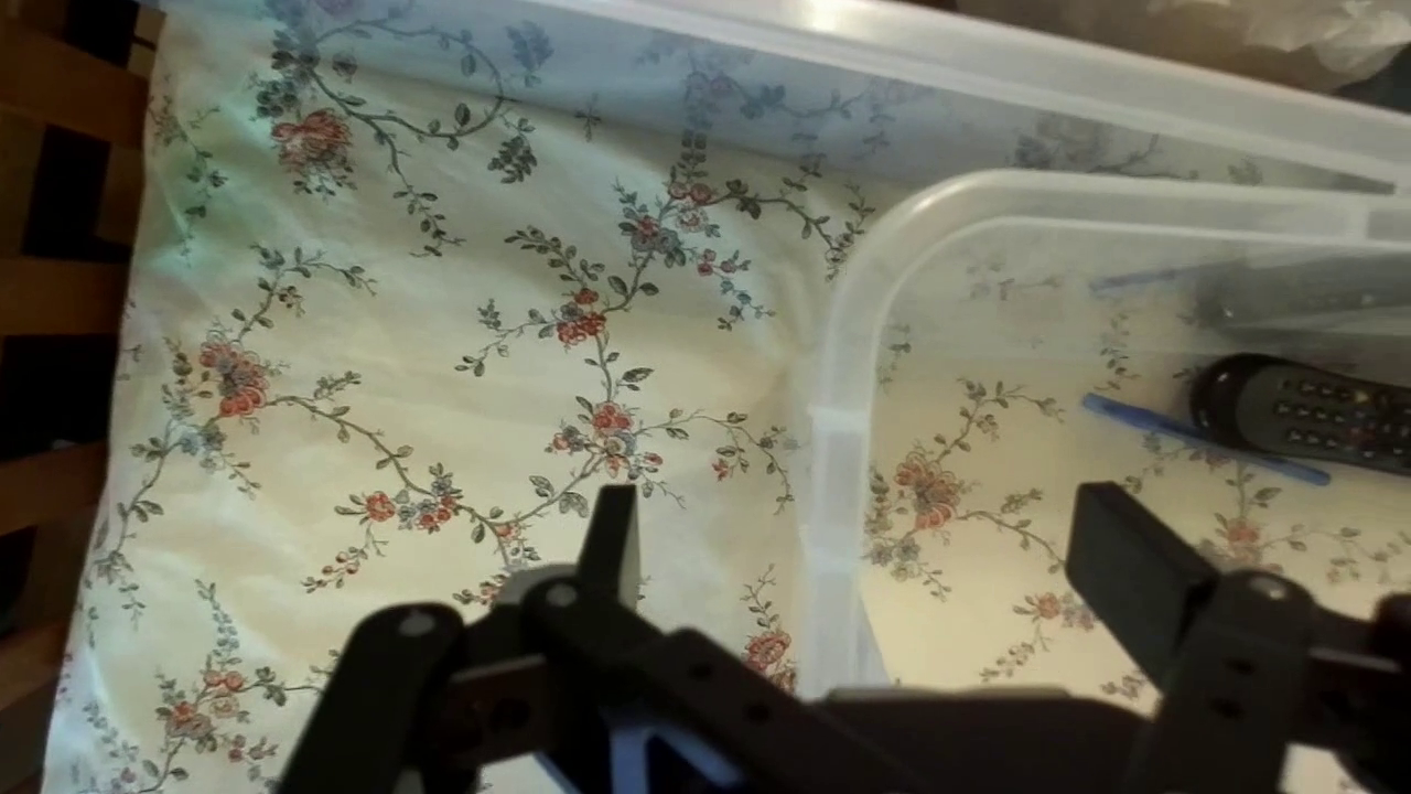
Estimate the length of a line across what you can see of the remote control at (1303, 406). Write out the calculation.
True size ≈ 4.6 cm
Opposite edges: (1295, 458), (1310, 365)
Apparent size = √((1310 − 1295)² + (458 − 365)²) = 94 px
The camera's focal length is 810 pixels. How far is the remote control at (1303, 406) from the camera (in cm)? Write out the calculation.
Distance = focal length × true size ÷ apparent size = 810 × 4.6 ÷ 94 = 39.6 cm
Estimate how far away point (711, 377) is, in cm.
40.9
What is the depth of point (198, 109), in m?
0.385
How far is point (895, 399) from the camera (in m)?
0.416
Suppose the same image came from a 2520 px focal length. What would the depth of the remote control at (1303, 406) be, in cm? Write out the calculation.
Distance = focal length × true size ÷ apparent size = 2520 × 4.6 ÷ 94 = 123.3 cm
